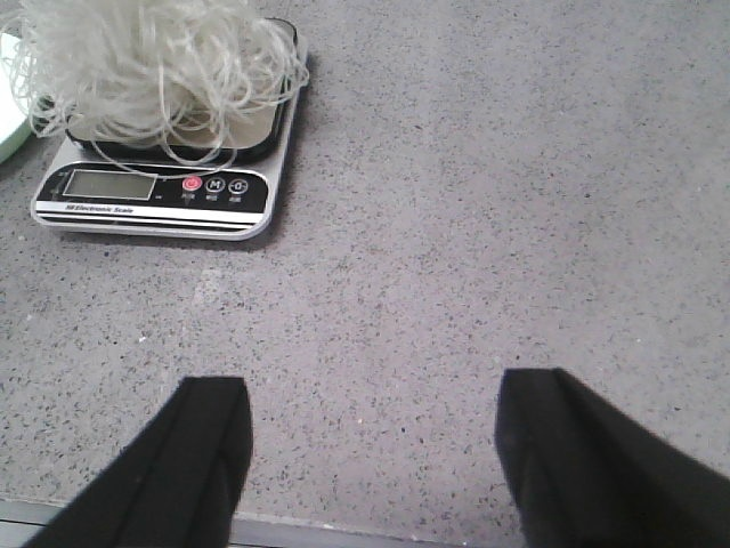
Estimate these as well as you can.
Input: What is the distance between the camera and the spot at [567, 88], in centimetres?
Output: 43.9
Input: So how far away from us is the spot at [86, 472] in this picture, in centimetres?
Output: 27.4
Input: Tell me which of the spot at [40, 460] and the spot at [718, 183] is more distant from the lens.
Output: spot at [718, 183]
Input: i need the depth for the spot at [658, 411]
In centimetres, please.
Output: 29.0
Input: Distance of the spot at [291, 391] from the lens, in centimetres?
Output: 29.7
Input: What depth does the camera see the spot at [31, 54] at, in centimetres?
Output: 34.9
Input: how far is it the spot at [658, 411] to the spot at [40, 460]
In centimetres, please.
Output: 31.0
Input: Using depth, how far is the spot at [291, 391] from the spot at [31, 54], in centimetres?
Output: 26.2
